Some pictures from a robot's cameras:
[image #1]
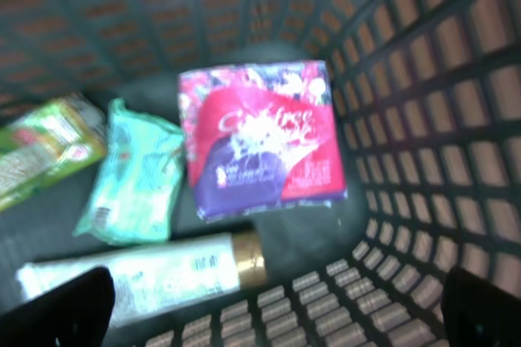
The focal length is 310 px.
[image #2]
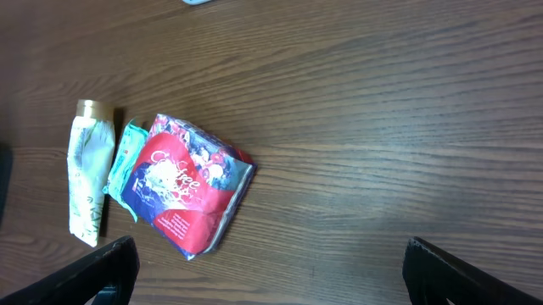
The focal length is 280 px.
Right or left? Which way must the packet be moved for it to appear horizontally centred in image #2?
right
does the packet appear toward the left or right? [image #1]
left
